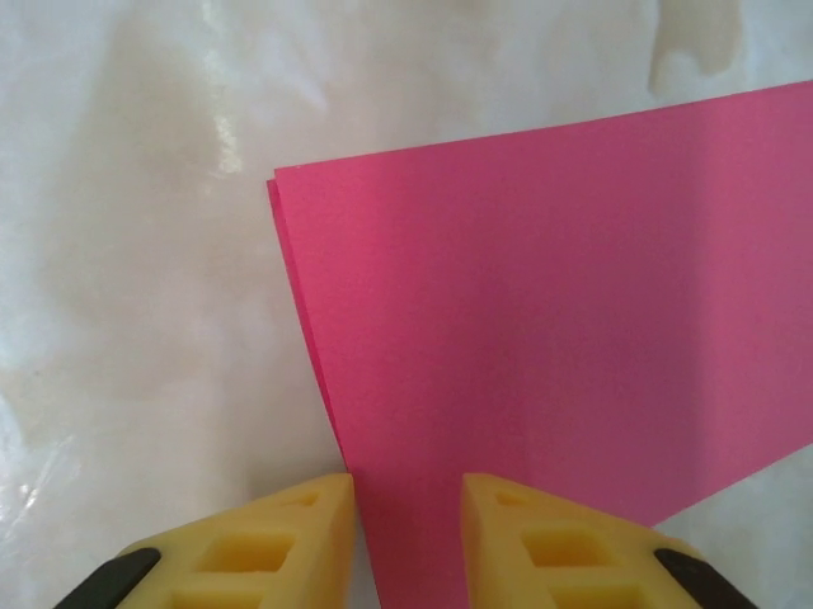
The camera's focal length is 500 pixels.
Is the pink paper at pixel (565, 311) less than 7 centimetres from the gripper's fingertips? Yes.
